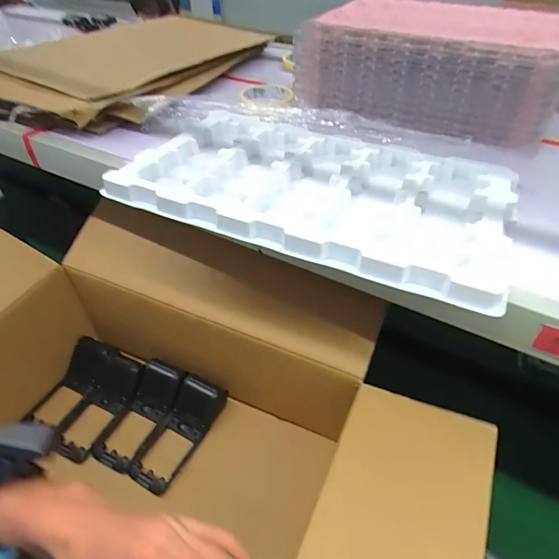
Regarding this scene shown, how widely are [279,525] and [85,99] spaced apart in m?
0.743

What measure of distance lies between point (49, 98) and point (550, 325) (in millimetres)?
715

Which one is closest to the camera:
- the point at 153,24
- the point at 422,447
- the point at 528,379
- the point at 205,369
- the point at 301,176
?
the point at 422,447

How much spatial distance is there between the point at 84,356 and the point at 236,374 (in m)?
0.311

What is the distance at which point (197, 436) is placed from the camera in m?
0.674

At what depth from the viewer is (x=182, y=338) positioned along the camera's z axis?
0.665 m

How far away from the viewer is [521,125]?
532 millimetres

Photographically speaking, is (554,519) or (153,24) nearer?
(554,519)

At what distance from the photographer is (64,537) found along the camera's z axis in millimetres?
316

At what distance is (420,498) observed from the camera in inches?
16.84

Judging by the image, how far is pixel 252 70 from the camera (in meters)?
0.830

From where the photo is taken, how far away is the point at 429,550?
0.398 m

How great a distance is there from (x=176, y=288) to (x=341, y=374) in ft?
0.923

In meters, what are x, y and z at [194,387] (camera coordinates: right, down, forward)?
(-0.144, 0.183, 0.693)

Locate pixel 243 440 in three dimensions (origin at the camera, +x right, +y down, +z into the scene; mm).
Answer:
(-64, 283, 718)

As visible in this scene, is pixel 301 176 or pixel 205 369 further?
pixel 205 369

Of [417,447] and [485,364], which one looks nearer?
[417,447]

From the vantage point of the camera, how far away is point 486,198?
1.423 feet

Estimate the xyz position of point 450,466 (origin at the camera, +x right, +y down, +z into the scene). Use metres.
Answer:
(0.183, 0.200, 0.436)

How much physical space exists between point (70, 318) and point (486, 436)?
2.261 feet

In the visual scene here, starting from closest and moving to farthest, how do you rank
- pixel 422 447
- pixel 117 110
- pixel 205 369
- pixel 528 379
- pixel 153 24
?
pixel 422 447 < pixel 117 110 < pixel 205 369 < pixel 528 379 < pixel 153 24

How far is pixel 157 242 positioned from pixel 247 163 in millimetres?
215

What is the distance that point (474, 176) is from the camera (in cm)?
48.1
